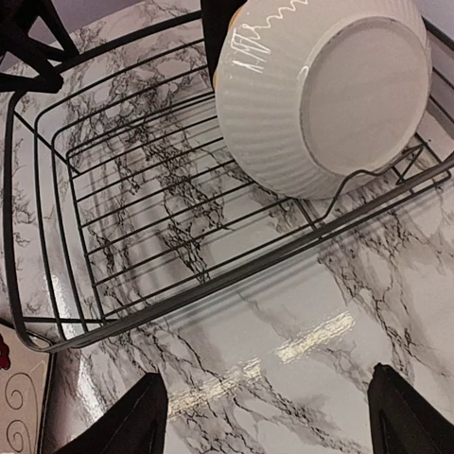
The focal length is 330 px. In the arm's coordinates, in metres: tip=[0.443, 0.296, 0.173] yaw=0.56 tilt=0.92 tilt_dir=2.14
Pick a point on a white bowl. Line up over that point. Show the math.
White bowl: at (323, 79)
Going straight down, the gripper lands at: (265, 380)
Offset right in the picture ≈ 0.036 m
Offset up in the picture ≈ 0.165 m
Picture right, in the arm's axes = (cos(yaw), sin(yaw)) = (cos(0.56), sin(0.56)) = (0.847, 0.531)
Picture up, in the arm's axes = (-sin(yaw), cos(yaw)) = (-0.531, 0.847)
Move = offset right × picture right + offset up × picture up = 0.036 × (0.847, 0.531) + 0.165 × (-0.531, 0.847) = (-0.057, 0.159) m
Goal = tip + move = (0.443, 0.296) + (-0.057, 0.159) = (0.386, 0.455) m
Distance to move = √((-0.057)² + 0.159²) = 0.169 m
Already lined up (within 0.02 m)? 0.169 ≥ 0.02, so no
